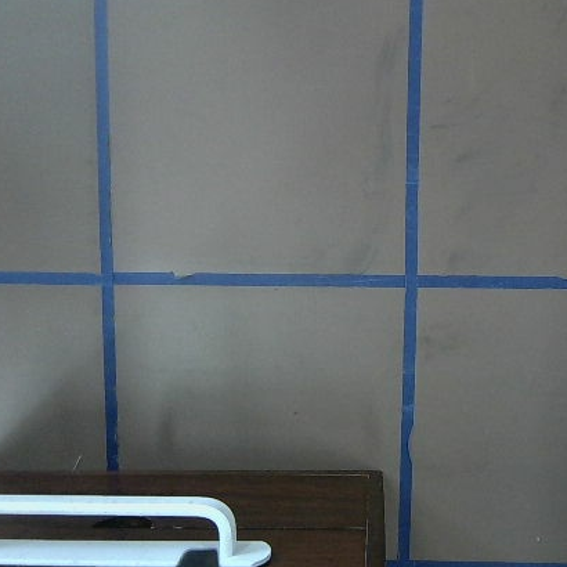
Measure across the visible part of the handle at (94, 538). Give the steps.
Actual size ≈ 3.8 cm
Edge pixels: (94, 564), (95, 495)
Size in the image = √((95 − 94)² + (564 − 495)²) = 69 px
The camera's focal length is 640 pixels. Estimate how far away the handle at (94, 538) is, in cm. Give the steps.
Depth = focal length × actual size ÷ size in the image = 640 × 3.8 ÷ 69 = 35.2 cm
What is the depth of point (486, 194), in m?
0.504
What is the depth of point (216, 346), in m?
0.523
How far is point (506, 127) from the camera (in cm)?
49.8
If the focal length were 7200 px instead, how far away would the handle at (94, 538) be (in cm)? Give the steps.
Depth = focal length × actual size ÷ size in the image = 7200 × 3.8 ÷ 69 = 396.5 cm
